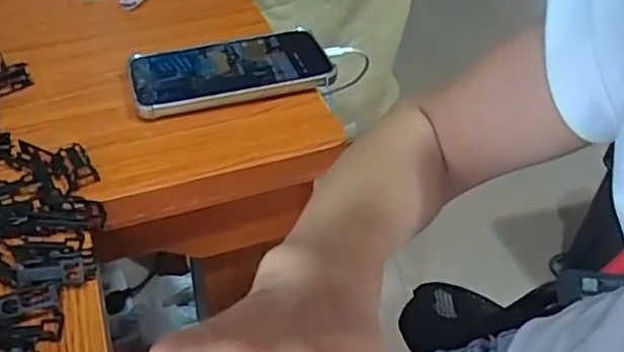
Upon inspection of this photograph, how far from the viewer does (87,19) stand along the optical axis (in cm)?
57.8

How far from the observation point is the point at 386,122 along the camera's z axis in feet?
1.22

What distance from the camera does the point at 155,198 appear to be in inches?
16.52

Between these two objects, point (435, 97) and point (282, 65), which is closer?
point (435, 97)

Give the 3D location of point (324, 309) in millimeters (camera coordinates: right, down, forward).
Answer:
(4, 46, 212)

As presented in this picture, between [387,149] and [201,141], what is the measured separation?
0.17 meters

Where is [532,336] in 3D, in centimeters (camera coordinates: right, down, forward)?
(14.5, 10.6, 42.7)

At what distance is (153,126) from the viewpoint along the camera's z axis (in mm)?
457

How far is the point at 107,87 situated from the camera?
0.50 m

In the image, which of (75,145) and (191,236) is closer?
(75,145)

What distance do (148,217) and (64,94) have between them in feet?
0.47

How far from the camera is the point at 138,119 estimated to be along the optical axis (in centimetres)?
45.9

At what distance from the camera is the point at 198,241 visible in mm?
493

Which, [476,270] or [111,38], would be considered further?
[476,270]

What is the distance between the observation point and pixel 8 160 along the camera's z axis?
422 millimetres

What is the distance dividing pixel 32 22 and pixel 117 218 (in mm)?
286

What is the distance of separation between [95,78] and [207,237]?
6.61 inches

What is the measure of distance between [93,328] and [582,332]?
286mm

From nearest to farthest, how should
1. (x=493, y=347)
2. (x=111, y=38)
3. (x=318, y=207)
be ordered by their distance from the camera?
(x=318, y=207), (x=493, y=347), (x=111, y=38)

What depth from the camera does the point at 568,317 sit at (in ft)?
1.38

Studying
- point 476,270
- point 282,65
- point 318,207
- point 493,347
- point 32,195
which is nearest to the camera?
point 318,207

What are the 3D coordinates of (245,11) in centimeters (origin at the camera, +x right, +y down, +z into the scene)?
(-6.6, -16.3, 59.2)

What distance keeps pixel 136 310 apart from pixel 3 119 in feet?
1.91
